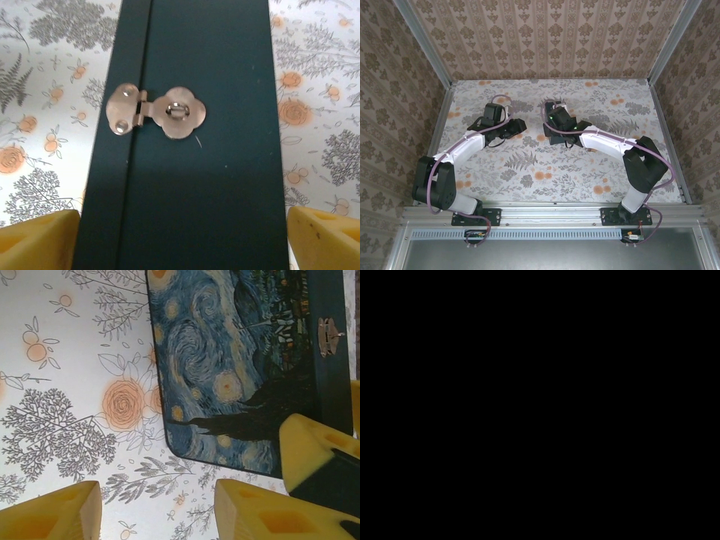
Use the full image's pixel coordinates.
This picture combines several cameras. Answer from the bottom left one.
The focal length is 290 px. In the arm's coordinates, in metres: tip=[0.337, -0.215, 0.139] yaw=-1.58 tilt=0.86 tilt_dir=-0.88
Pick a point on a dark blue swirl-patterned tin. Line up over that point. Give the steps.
Dark blue swirl-patterned tin: pixel (226, 347)
Spot straight below the gripper: (29, 450)
Gap right in the picture ~ 0.103 m
Gap up in the picture ~ 0.065 m
Picture right, in the arm's axes = (cos(yaw), sin(yaw)) = (cos(-1.58), sin(-1.58)) = (-0.009, -1.000)
Picture up, in the arm's axes = (-sin(yaw), cos(yaw)) = (1.000, -0.009)
Move = gap right * picture right + gap up * picture up = 0.103 * (-0.009, -1.000) + 0.065 * (1.000, -0.009) = (0.064, -0.104) m
New position = tip + move = (0.337, -0.215) + (0.064, -0.104) = (0.401, -0.319) m
Length of the move = sqrt(0.064**2 + (-0.104)**2) = 0.122 m
Lined up before moving (within 0.02 m)? 0.122 >= 0.02, so no
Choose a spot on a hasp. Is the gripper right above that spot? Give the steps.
Hasp: pixel (327, 336)
Spot straight below the gripper: (29, 450)
Gap right in the picture ~ 0.123 m
Gap up in the picture ~ 0.065 m
Picture right, in the arm's axes = (cos(yaw), sin(yaw)) = (cos(-1.58), sin(-1.58)) = (-0.009, -1.000)
Picture up, in the arm's axes = (-sin(yaw), cos(yaw)) = (1.000, -0.009)
Move = gap right * picture right + gap up * picture up = 0.123 * (-0.009, -1.000) + 0.065 * (1.000, -0.009) = (0.064, -0.124) m
New position = tip + move = (0.337, -0.215) + (0.064, -0.124) = (0.401, -0.339) m
Length of the move = sqrt(0.064**2 + (-0.124)**2) = 0.140 m
Lined up (within 0.02 m)? 0.140 >= 0.02, so no
